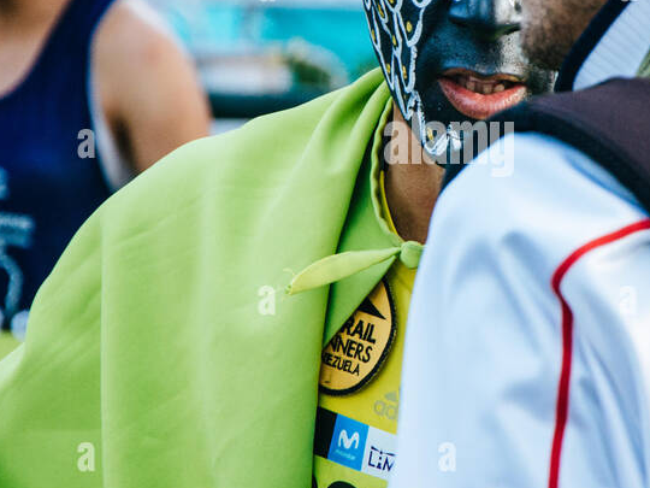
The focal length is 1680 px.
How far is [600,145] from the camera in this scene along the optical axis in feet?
3.78

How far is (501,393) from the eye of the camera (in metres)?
1.14

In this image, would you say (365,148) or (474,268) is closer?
(474,268)

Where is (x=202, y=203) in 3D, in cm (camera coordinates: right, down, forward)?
(-15, -5, 209)

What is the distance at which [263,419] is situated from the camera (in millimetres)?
1904

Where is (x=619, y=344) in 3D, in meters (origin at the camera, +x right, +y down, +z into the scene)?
(0.20, 0.07, 1.13)

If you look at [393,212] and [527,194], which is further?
[393,212]

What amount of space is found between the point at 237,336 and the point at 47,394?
26 cm

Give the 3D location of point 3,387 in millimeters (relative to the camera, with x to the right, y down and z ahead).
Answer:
(-389, 173, 2073)

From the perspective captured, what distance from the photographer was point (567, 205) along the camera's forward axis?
1.16 m

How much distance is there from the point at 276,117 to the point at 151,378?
16.6 inches

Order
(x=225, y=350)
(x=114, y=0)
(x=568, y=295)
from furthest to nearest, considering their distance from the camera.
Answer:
(x=114, y=0) → (x=225, y=350) → (x=568, y=295)

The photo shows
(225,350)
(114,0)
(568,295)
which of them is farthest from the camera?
(114,0)

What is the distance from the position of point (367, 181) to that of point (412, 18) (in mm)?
216

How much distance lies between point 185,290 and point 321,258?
174 mm

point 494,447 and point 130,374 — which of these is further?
point 130,374

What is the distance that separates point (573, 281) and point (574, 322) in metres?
0.03

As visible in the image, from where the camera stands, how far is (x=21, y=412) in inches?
81.1

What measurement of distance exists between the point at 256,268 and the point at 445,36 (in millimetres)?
378

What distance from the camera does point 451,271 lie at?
3.92 ft

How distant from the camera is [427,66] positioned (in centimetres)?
209

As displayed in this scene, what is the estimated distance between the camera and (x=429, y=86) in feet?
6.86

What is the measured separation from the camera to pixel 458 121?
6.79ft
